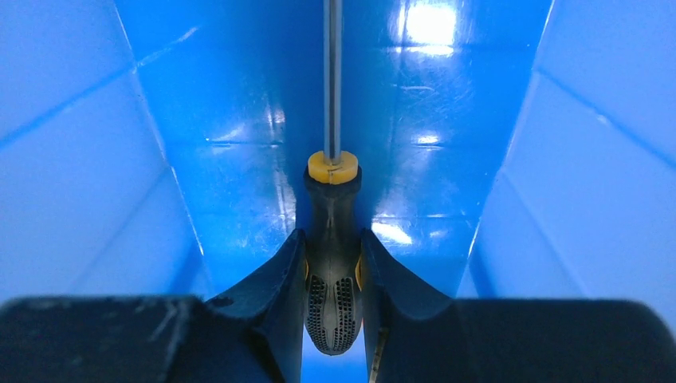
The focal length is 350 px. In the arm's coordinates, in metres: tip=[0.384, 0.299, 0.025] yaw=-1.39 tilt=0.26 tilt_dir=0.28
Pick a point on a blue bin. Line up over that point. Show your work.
Blue bin: pixel (510, 95)
Going straight down, the gripper lands at: (335, 235)
Gap right in the picture: about 0.058 m
Gap up in the picture: about 0.063 m
Picture right, in the arm's axes = (cos(yaw), sin(yaw)) = (cos(-1.39), sin(-1.39)) = (0.180, -0.984)
Picture up, in the arm's axes = (-sin(yaw), cos(yaw)) = (0.984, 0.180)
Move = gap right * picture right + gap up * picture up = 0.058 * (0.180, -0.984) + 0.063 * (0.984, 0.180) = (0.072, -0.046) m
Target = tip + move = (0.384, 0.299) + (0.072, -0.046) = (0.456, 0.253) m
Distance to move = sqrt(0.072^2 + (-0.046)^2) = 0.085 m
Already lined up (within 0.02 m)? 0.085 >= 0.02, so no
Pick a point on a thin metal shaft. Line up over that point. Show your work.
Thin metal shaft: pixel (329, 88)
Going straight down, the gripper lands at: (335, 235)
Gap right in the picture: about -0.001 m
Gap up in the picture: about 0.066 m
Picture right, in the arm's axes = (cos(yaw), sin(yaw)) = (cos(-1.39), sin(-1.39)) = (0.180, -0.984)
Picture up, in the arm's axes = (-sin(yaw), cos(yaw)) = (0.984, 0.180)
Move = gap right * picture right + gap up * picture up = -0.001 * (0.180, -0.984) + 0.066 * (0.984, 0.180) = (0.065, 0.013) m
Target = tip + move = (0.384, 0.299) + (0.065, 0.013) = (0.449, 0.312) m
Distance to move = sqrt(0.065^2 + 0.013^2) = 0.066 m
Already lined up (within 0.02 m)? 0.066 >= 0.02, so no
